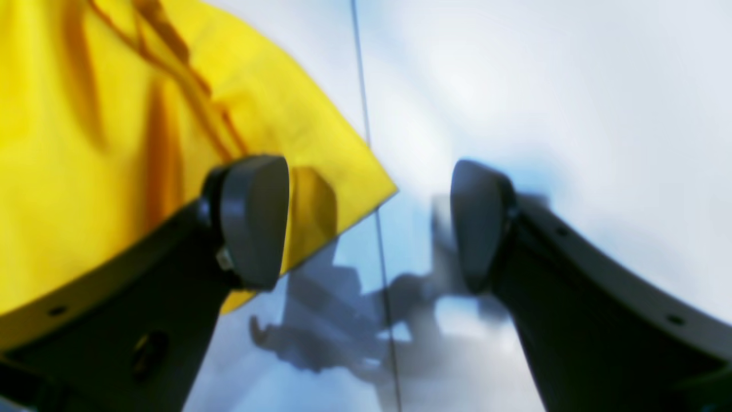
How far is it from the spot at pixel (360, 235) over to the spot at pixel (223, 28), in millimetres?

126 millimetres

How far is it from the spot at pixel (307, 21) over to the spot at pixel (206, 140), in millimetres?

78 millimetres

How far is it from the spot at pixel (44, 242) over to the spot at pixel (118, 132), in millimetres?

75 millimetres

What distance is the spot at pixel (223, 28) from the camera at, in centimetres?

15.9 centimetres

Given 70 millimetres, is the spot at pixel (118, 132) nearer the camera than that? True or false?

false

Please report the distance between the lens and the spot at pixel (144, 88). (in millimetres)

161 millimetres

